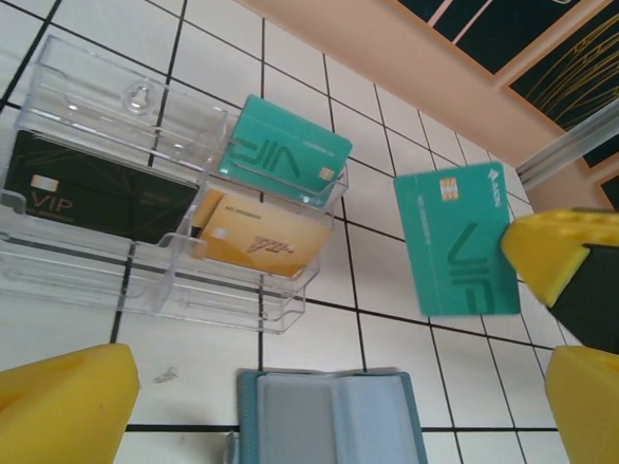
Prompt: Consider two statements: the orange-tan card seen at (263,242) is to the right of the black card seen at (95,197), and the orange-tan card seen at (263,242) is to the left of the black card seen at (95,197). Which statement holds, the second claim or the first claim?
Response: the first claim

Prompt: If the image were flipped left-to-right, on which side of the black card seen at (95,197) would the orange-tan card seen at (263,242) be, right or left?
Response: left

